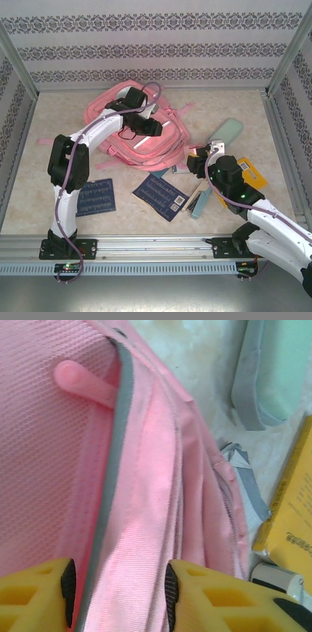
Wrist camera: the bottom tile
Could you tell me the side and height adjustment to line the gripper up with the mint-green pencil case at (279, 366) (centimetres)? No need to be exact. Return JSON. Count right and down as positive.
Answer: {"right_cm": 15, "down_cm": -6}
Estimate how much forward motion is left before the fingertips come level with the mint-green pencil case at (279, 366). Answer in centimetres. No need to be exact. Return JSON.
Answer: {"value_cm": 20}
